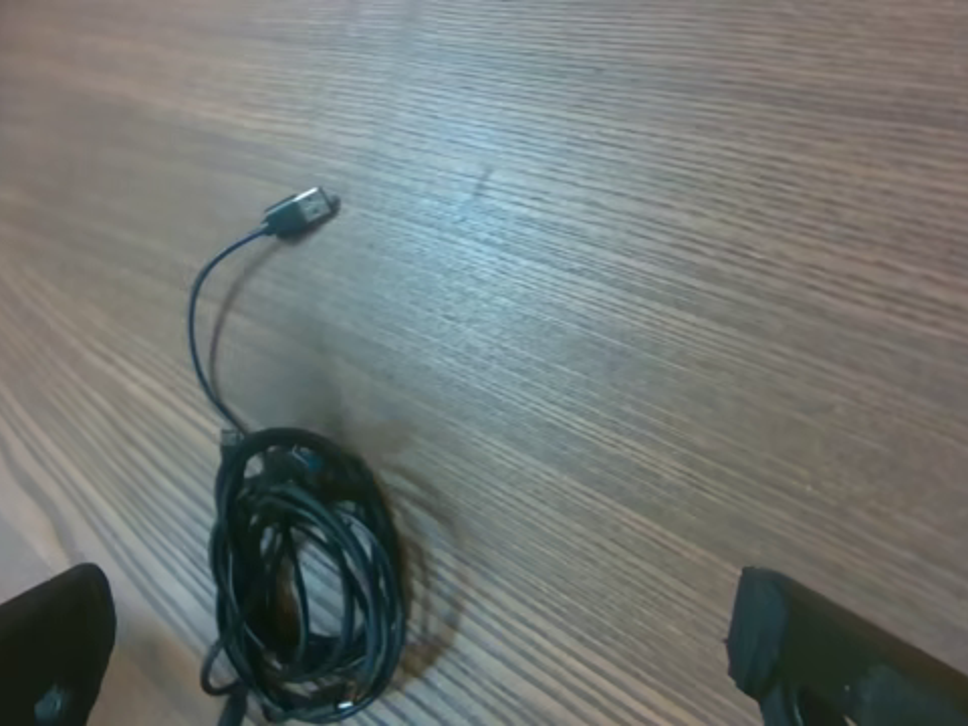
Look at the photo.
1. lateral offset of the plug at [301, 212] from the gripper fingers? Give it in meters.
left by 0.061 meters
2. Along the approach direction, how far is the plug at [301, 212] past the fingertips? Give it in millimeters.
approx. 228 millimeters
